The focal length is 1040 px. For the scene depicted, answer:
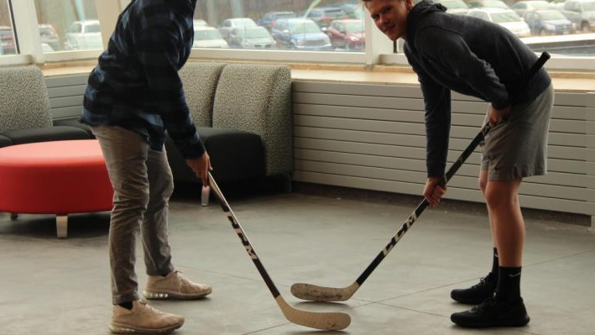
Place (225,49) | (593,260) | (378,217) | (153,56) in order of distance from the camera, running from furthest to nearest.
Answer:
(225,49), (378,217), (593,260), (153,56)

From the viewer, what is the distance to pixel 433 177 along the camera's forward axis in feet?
13.3

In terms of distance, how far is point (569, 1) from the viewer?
20.9ft

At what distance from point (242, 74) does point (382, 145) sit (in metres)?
1.25

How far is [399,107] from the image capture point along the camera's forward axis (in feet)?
21.4

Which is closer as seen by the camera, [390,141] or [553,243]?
[553,243]

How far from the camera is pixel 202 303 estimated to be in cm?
443

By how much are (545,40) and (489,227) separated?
1.49 m

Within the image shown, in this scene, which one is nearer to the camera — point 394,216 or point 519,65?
point 519,65

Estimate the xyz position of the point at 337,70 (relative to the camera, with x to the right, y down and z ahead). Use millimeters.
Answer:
(296, -716, 7635)

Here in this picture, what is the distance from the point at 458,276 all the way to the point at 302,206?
2.17m

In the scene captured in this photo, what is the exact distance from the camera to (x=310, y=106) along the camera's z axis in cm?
709

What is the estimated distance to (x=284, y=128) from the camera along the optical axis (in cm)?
716

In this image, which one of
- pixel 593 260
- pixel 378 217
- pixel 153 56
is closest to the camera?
pixel 153 56

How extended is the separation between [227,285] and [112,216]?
2.94 feet

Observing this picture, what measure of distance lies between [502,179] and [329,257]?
62.2 inches

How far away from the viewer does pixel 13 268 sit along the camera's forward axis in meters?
5.28

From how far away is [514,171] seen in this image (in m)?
3.81

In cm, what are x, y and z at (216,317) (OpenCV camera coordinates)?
(-33, 61, 420)

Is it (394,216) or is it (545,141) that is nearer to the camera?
(545,141)

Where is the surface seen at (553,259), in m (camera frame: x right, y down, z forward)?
(1.22, 0.44, 4.97)

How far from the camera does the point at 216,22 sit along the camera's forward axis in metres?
8.81

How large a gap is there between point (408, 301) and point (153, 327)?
1.07 m
